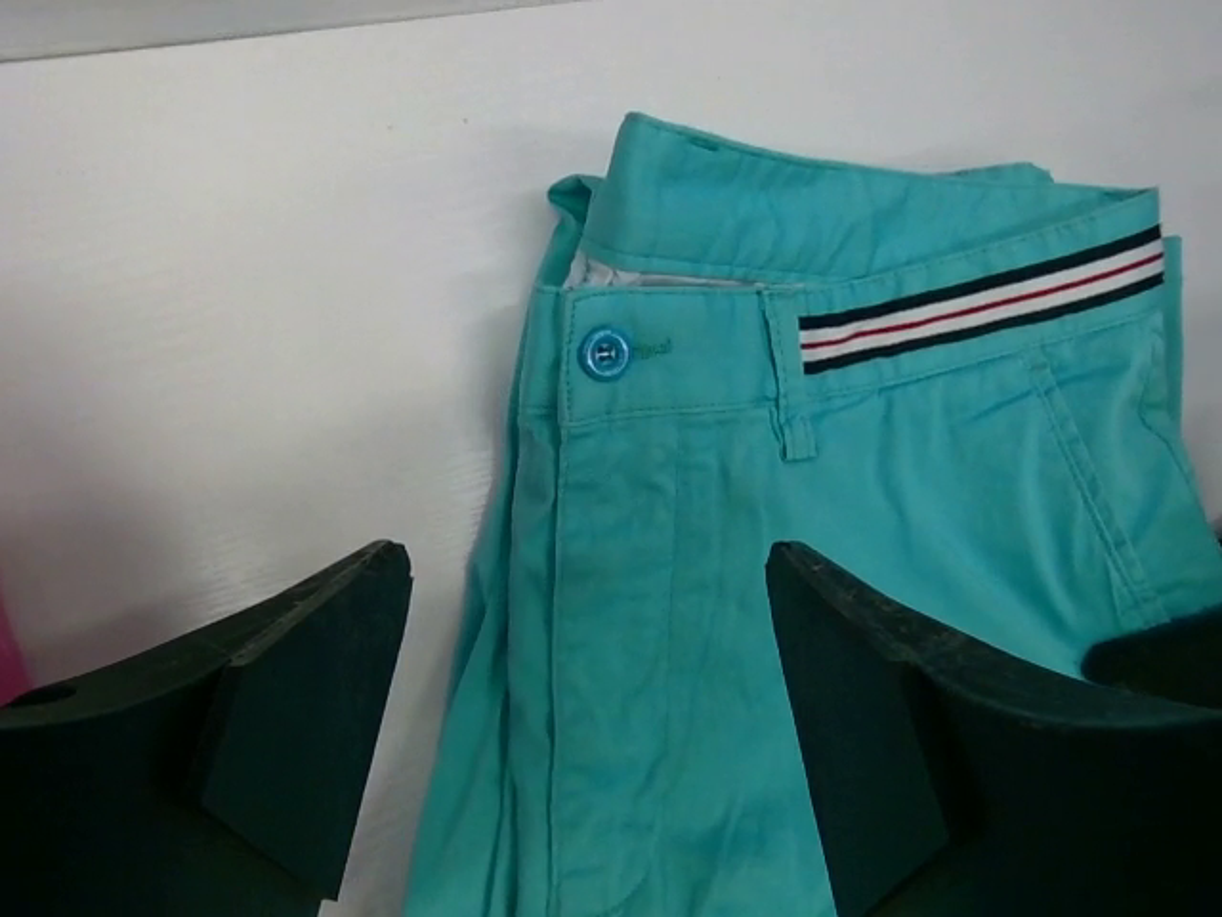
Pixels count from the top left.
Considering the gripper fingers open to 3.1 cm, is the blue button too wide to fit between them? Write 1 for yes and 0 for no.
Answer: 0
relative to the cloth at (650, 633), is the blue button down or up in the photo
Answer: Up
